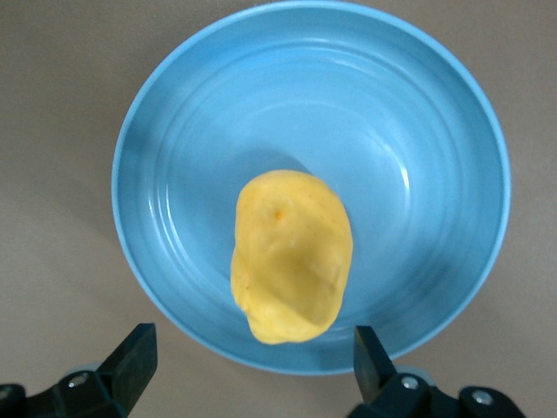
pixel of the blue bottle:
Not in the image.
estimated depth of the spot at (204, 69):
0.157m.
potato position in the image:
(291, 257)
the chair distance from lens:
Chair not visible.
camera depth of the spot at (4, 282):
0.224m.
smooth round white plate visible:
N.
